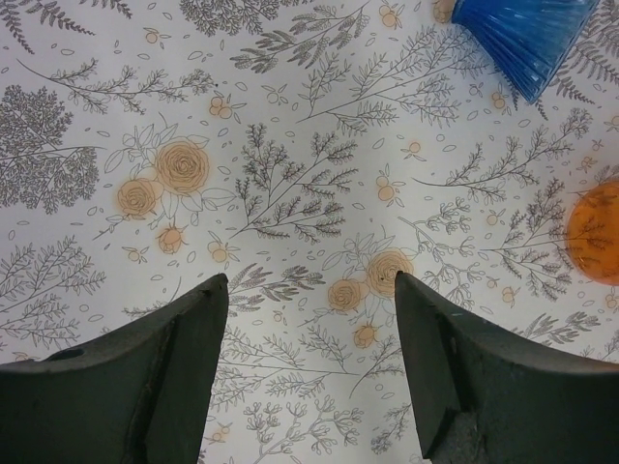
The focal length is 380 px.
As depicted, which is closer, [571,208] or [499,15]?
[499,15]

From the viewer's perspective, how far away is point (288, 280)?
0.30m

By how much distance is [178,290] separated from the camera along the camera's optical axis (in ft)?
0.96

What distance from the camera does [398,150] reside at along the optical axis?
0.30 metres

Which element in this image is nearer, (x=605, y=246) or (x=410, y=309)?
(x=410, y=309)

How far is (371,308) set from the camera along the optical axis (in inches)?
12.25

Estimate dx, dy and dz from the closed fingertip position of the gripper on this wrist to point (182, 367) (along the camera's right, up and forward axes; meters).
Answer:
(-0.032, -0.015, -0.052)

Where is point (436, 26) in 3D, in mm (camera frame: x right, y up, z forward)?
(93, 159, 289)

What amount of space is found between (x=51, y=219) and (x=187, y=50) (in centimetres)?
15.9

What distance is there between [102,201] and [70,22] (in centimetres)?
12.5

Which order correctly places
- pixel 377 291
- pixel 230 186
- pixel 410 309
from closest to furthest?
pixel 410 309 < pixel 230 186 < pixel 377 291

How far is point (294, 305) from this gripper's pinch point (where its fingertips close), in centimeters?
16.0

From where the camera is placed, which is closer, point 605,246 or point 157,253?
point 157,253

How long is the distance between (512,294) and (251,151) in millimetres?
248

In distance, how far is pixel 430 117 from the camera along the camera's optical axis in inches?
11.71

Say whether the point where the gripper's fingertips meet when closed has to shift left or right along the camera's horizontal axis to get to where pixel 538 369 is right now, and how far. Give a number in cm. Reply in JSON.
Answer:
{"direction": "right", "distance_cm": 3.5}

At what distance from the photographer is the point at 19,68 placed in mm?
261

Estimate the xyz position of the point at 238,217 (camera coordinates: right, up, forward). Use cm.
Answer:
(-5.9, 1.2, 29.0)

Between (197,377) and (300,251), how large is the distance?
0.19 meters

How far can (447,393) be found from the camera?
3.58 inches

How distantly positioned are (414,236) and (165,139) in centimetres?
20.6

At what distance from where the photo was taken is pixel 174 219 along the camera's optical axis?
0.937ft

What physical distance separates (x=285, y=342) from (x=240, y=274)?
67mm

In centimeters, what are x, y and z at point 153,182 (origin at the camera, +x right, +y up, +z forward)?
(-12.0, 3.8, 28.0)

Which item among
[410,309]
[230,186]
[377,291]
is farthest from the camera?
[377,291]

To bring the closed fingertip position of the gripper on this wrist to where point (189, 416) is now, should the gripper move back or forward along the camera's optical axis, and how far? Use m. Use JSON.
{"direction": "back", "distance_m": 0.046}

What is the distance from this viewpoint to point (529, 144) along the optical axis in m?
0.31
